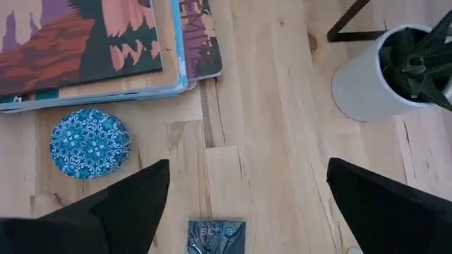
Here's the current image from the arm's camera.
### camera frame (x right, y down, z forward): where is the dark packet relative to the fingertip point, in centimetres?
(-2.2, 8.9, 11.7)

